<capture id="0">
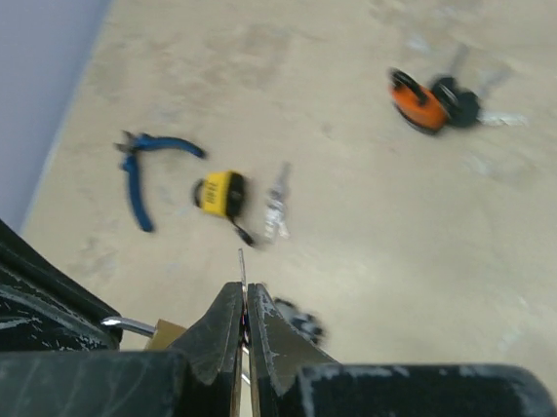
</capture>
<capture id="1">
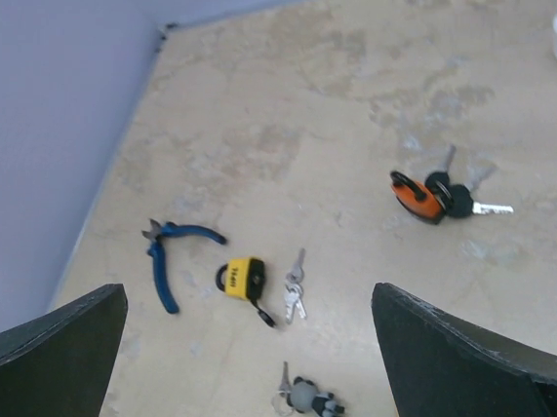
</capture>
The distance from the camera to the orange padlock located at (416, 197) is 15 inches.
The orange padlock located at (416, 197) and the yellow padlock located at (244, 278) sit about 8 inches from each other.
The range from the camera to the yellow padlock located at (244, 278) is 18 inches.
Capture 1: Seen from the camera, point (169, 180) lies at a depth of 26 inches.
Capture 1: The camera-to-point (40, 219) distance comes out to 29 inches.
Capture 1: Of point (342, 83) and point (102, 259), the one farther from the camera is point (102, 259).
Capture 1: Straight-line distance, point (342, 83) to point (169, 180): 12 inches.
